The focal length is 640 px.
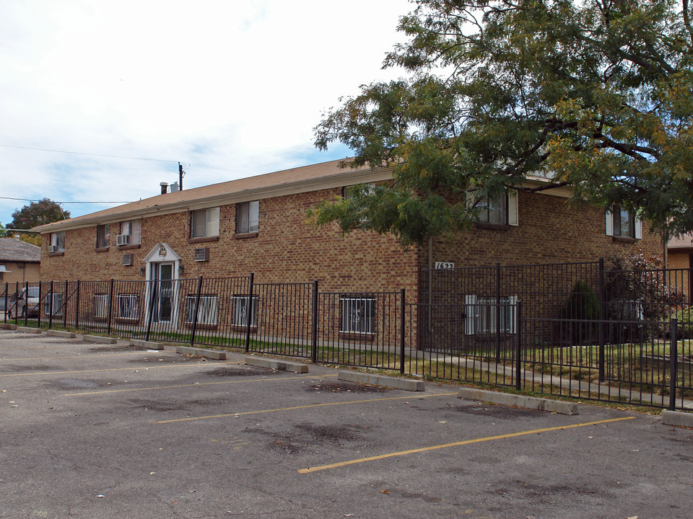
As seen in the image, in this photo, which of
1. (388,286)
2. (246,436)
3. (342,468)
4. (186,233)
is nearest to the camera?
(342,468)

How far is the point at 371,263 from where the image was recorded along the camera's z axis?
1737 centimetres

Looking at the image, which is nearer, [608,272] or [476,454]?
[476,454]

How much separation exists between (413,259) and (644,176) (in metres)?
6.07

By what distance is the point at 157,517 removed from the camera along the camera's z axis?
435 centimetres

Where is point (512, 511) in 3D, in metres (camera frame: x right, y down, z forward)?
(1.20, 1.83, 4.64)

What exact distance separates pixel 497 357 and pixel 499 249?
823 cm

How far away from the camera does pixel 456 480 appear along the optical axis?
5402mm

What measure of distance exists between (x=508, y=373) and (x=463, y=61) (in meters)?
6.94

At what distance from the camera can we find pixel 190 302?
2152cm

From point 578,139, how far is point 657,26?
2587mm

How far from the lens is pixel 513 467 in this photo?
5852 millimetres

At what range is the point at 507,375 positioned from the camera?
1225cm

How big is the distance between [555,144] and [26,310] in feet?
71.5

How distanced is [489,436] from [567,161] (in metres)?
6.28

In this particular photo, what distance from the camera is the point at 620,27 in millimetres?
12118

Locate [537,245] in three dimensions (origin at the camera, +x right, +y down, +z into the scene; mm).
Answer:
(5795, -428, 19367)

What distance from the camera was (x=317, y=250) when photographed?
62.3ft

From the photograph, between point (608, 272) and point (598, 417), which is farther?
point (608, 272)

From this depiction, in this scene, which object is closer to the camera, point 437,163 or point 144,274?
point 437,163

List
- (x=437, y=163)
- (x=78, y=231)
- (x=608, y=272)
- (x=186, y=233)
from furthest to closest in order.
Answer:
(x=78, y=231) > (x=186, y=233) > (x=437, y=163) > (x=608, y=272)

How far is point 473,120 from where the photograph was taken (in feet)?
46.0

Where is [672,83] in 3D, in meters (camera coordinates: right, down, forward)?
(5.85, -3.15, 11.40)
